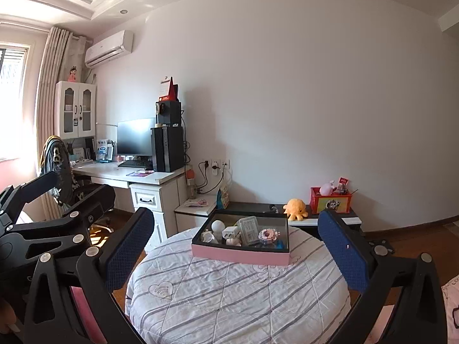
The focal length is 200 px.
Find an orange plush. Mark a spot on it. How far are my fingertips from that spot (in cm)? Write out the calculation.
Where the fingertips would meet: at (236, 208), depth ≈ 12.9 cm
Orange plush: at (295, 209), depth ≈ 137.2 cm
Forward = object depth − fingertip depth = 137.2 − 12.9 = 124.3 cm
Right of the fingertips ≈ 45.3 cm
Down from the fingertips ≈ 37.2 cm
Straight-line distance = √(forward² + right² + down²) = √(124.3² + 45.3² + 37.2²) = 137.4 cm
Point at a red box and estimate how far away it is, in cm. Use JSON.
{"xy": [331, 199], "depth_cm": 138.6}
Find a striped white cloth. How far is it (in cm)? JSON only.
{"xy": [238, 295], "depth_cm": 36.8}
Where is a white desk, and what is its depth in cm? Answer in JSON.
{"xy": [133, 178], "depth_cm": 138.3}
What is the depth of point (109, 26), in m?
1.876
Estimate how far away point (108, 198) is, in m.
0.126
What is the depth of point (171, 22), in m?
1.743
